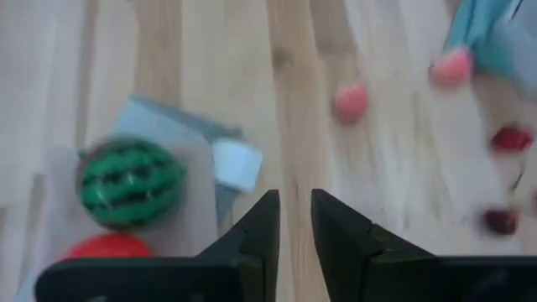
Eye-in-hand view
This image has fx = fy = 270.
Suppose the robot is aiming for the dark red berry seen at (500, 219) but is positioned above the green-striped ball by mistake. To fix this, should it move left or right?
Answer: right
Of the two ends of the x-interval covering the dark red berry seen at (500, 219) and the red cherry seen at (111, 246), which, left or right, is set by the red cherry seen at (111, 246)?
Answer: left
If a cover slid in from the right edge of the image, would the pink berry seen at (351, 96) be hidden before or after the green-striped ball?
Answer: before
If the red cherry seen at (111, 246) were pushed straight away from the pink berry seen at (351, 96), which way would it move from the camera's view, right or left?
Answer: left
